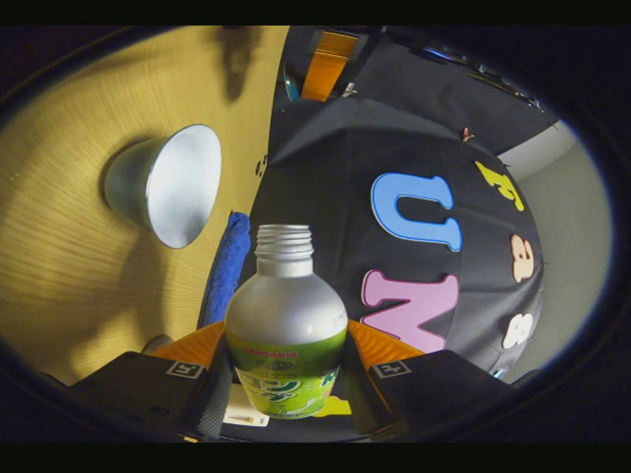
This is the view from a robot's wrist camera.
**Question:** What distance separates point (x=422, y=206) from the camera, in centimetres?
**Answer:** 58

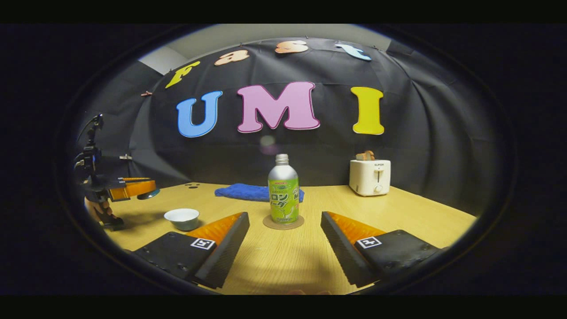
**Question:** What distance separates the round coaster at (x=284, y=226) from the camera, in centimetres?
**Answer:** 29

